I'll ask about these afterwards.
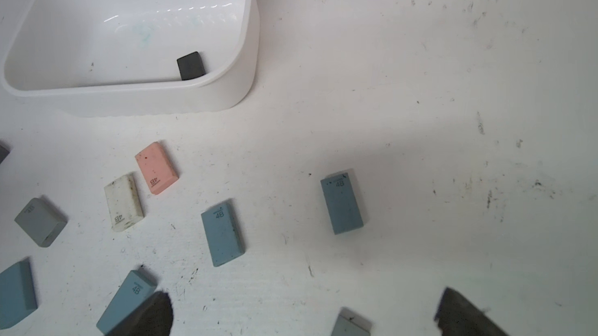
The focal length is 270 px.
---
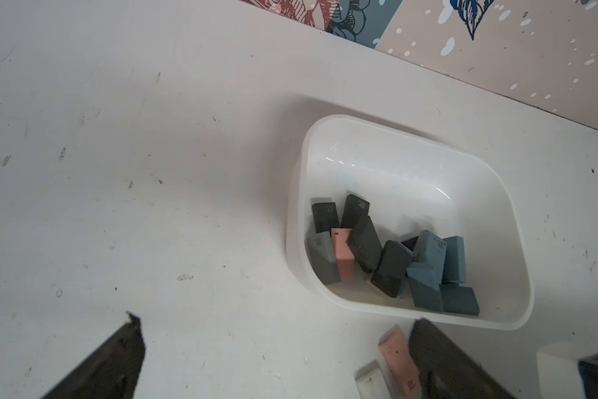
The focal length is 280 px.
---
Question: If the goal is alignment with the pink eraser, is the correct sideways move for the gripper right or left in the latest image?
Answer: Right

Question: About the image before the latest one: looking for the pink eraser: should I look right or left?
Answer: Left

